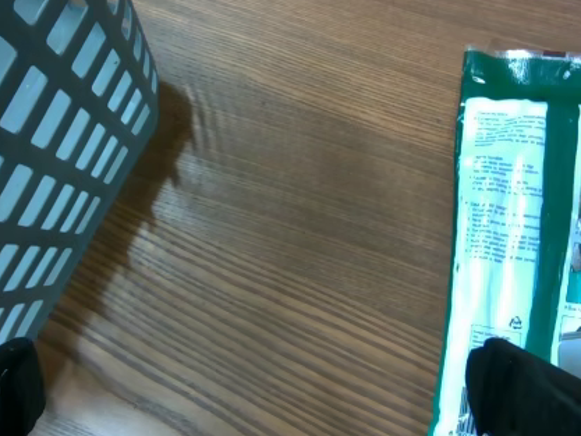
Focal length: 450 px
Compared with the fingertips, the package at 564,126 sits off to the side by 20.4 cm right.
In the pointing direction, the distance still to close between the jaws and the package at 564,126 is 22.3 cm.
